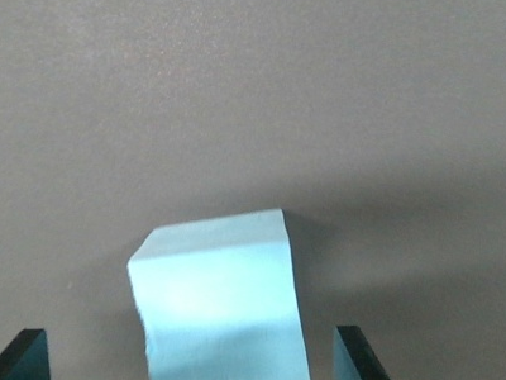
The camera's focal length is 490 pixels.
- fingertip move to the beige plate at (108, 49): Not visible.
